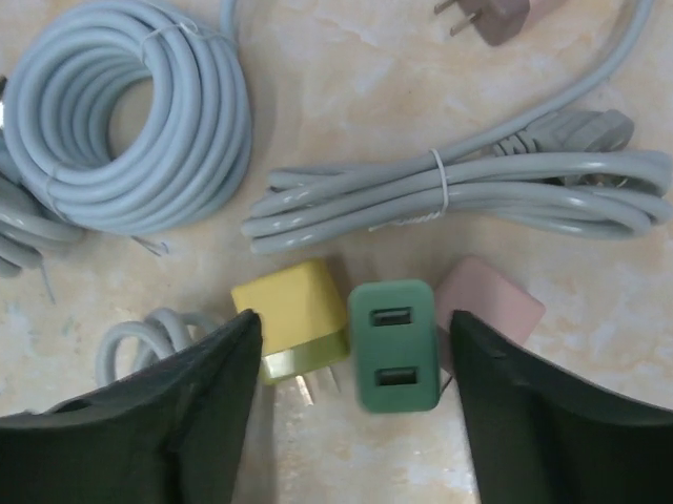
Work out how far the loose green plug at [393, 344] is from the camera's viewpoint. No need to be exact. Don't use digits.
Fourteen centimetres.
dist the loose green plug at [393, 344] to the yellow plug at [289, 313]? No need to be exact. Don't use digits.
Six centimetres.
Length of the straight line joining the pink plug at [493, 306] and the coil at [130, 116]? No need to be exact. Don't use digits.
Twenty centimetres.
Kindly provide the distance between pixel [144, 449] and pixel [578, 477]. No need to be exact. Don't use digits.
Six centimetres.
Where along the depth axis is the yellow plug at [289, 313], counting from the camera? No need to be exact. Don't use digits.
Nineteen centimetres.
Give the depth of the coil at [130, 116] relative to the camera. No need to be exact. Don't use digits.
Twenty-four centimetres.
